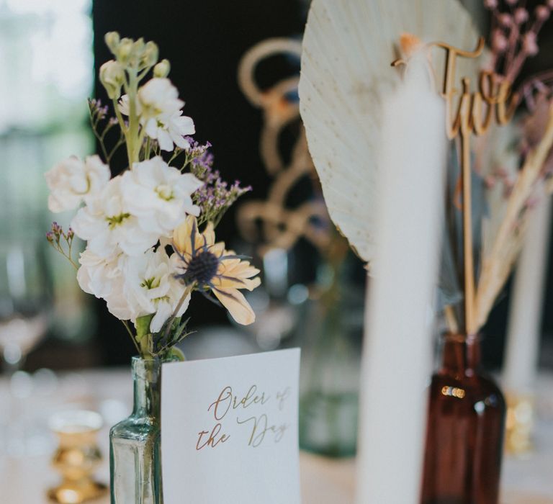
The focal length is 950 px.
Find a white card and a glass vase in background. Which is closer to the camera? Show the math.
White card: pixel (230, 429), depth ≈ 57.8 cm
Glass vase in background: pixel (331, 364), depth ≈ 88.4 cm
Depths: 57.8 < 88.4
Closer to the camera: white card
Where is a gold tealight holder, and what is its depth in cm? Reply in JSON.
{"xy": [519, 424], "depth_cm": 88.3}
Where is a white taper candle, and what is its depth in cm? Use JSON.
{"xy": [527, 303], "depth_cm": 90.3}
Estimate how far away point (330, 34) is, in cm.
60.9
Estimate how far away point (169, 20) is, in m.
0.61
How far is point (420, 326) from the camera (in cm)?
48.4
